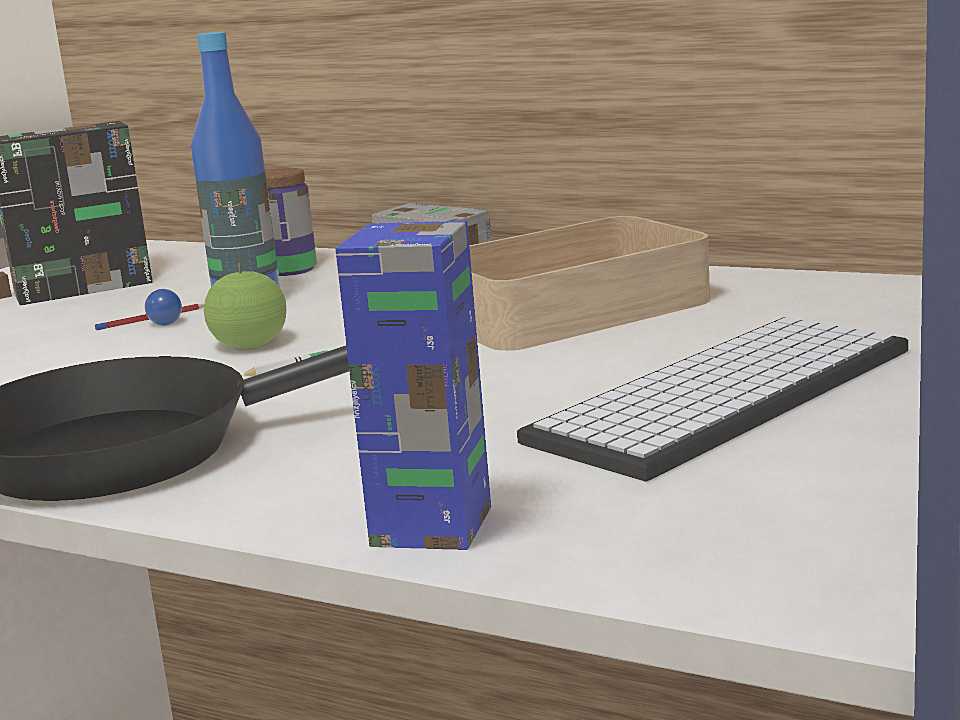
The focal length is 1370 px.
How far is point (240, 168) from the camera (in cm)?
146.8
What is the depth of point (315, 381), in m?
1.15
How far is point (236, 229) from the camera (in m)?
1.48
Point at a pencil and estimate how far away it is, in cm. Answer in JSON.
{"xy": [140, 318], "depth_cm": 151.7}
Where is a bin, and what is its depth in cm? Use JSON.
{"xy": [588, 285], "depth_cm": 132.8}
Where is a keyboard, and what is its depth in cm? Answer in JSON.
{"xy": [710, 397], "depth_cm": 108.9}
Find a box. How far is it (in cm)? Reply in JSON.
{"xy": [71, 212], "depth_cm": 163.2}
